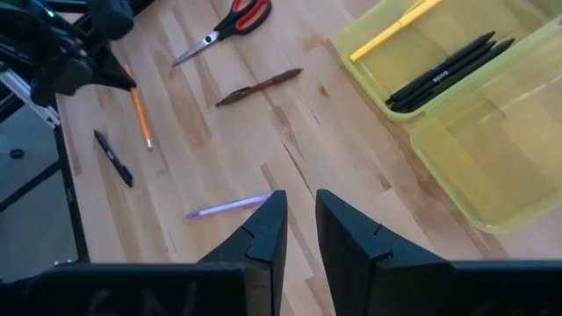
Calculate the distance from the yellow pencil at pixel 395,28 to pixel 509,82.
About 144 mm.

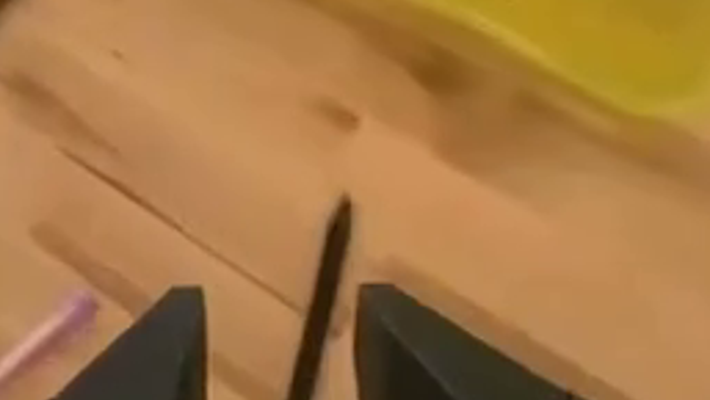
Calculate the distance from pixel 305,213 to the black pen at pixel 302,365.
About 66 mm.

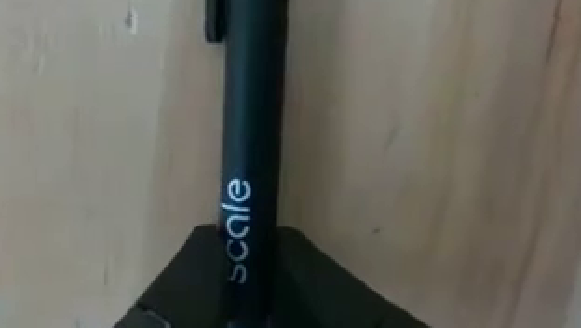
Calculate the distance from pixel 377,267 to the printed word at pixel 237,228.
About 28 mm.

